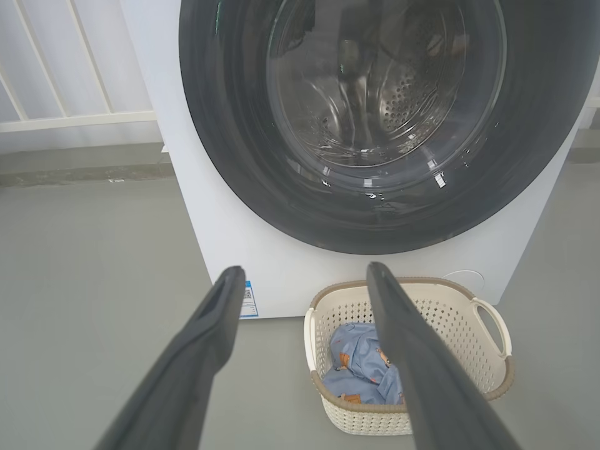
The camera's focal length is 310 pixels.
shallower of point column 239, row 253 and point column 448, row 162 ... Point column 448, row 162.
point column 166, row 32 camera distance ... 35.3 centimetres.
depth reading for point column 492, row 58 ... 35.5 centimetres.
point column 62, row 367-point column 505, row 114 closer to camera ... Point column 505, row 114.
